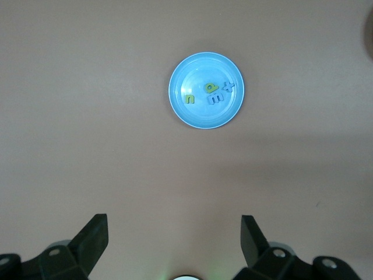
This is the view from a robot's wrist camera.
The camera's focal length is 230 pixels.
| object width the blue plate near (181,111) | 20 cm |
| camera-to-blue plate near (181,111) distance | 61 cm |
